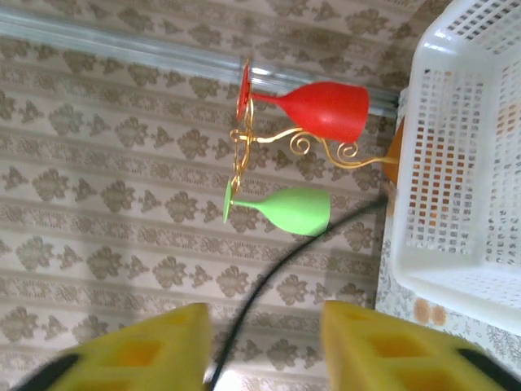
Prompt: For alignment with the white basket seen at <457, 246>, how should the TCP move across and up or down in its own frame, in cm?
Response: right: 25.4 cm; down: 16.2 cm

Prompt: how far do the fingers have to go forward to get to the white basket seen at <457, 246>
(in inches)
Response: 10.7 in

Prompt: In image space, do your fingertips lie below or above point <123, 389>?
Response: above

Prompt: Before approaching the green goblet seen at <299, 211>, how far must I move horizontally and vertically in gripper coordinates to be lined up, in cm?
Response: right: 6.1 cm; down: 17.2 cm

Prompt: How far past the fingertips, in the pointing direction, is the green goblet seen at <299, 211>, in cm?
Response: 39.0 cm

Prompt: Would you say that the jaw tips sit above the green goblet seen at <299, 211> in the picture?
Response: no

